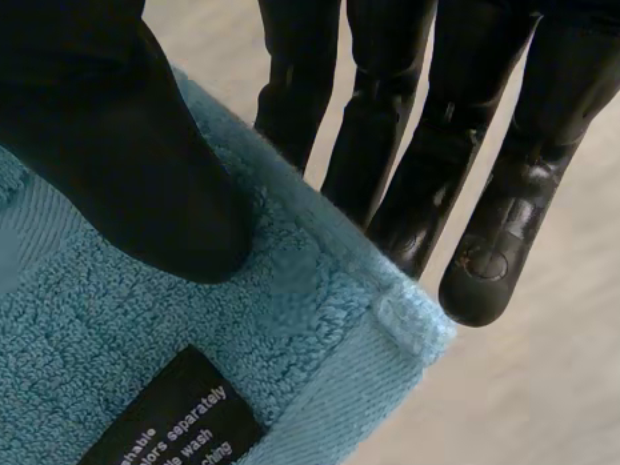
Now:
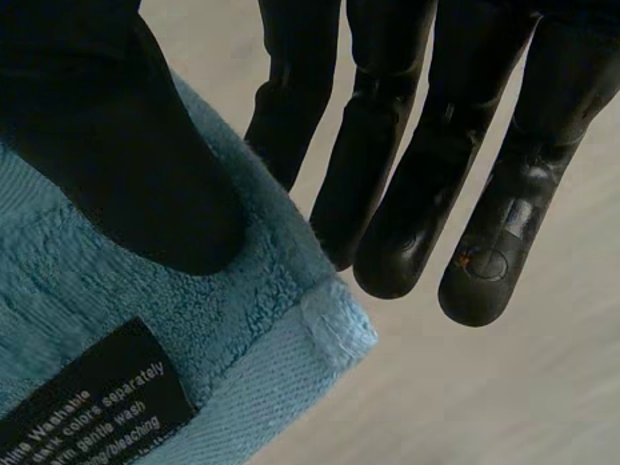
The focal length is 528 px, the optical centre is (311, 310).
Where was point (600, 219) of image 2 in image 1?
out of view
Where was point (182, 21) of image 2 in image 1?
[225, 56]
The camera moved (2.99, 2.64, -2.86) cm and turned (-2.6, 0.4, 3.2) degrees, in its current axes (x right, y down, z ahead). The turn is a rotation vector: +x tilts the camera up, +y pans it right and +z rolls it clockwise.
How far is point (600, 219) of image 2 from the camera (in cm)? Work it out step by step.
Match in image 1: out of view, so can't triangulate
Estimated depth ≈ 55.1 cm
